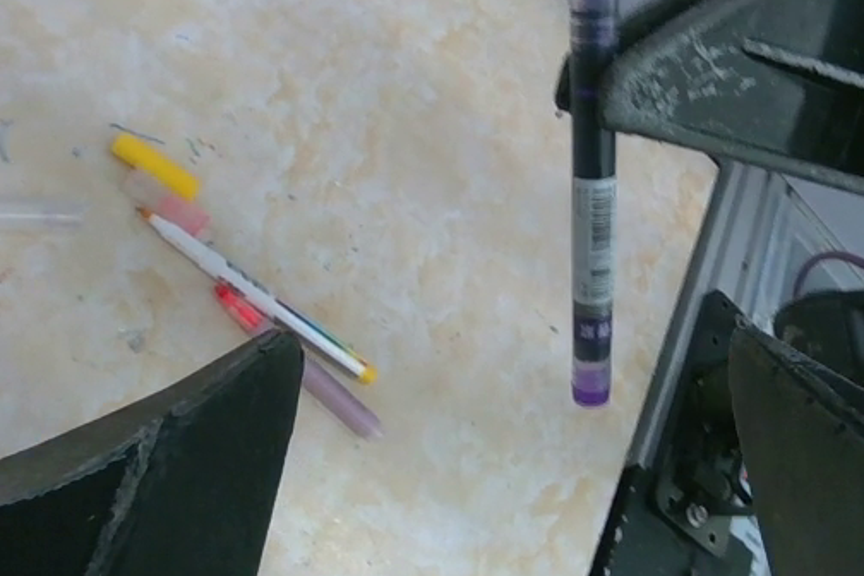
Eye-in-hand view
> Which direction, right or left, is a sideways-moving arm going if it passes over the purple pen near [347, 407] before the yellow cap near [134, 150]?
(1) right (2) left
(2)
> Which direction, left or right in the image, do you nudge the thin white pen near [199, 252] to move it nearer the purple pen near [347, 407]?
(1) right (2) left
(1)
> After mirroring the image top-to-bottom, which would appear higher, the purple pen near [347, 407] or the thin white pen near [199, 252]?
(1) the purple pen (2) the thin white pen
(1)
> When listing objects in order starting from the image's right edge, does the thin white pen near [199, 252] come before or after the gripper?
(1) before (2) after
(2)
